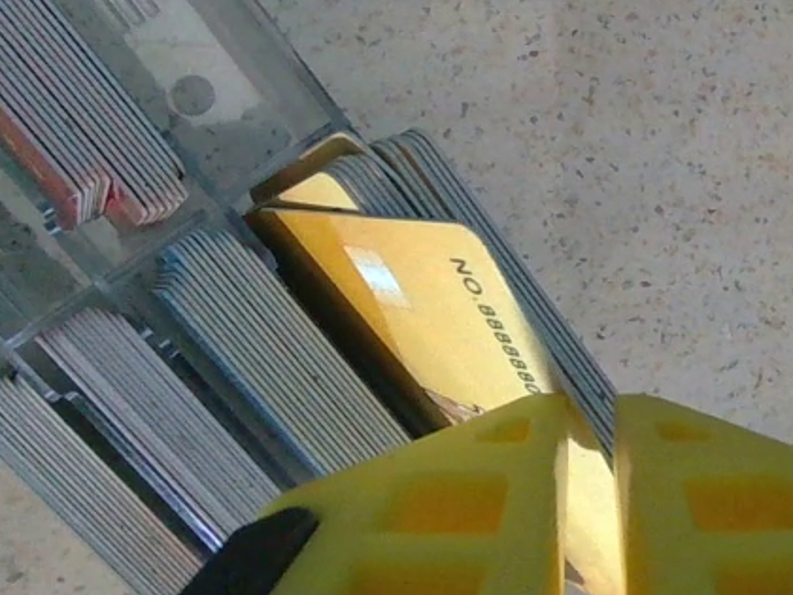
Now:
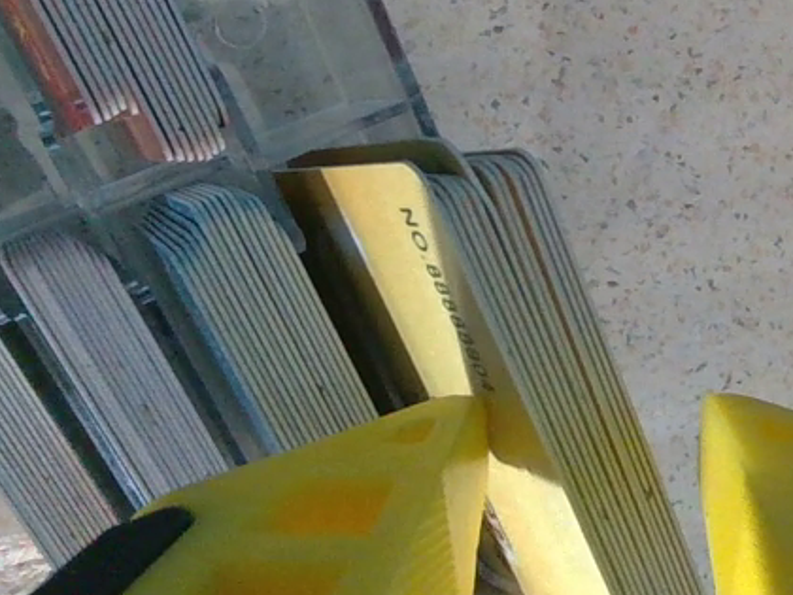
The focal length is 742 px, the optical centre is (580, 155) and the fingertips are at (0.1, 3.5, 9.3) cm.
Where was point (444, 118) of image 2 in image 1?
[487, 133]
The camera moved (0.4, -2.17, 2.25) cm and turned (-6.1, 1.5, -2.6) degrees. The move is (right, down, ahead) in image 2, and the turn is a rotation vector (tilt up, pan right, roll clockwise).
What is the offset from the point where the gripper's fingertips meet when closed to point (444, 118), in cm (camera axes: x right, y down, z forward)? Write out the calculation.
Same point in image 1: (487, 133)
Lens distortion: small
Corrected for the turn = (487, 133) rotated by (6.1, -1.5, 2.6) degrees = (469, 48)
Parallax in y = 48 - 118 = -70 px
Pixels from centre = 48 - 155 = -107 px
Depth = (focal length · move down - pixels from centre · move ahead) / parallax = (742 · (-2.17) - (-107) · 2.25) / (-70) = (-1610.14 - (-240.75)) / (-70) = -1369.39 / (-70) = 19.6 cm
Right of the camera = (x - centre x) · depth / focal length = (444 - 580) · 19.6 / 742 = -3.6 cm
Down from the camera = (y - centre y) · depth / focal length = (118 - 155) · 19.6 / 742 = -1.0 cm
Offset = (right, down, depth) - fingertips = (-3.6, -1.0, 19.6) - (0.1, 3.5, 9.3) = (-3.7, -4.5, 10.3) cm
If I closed now, would that point be between the fingertips? no
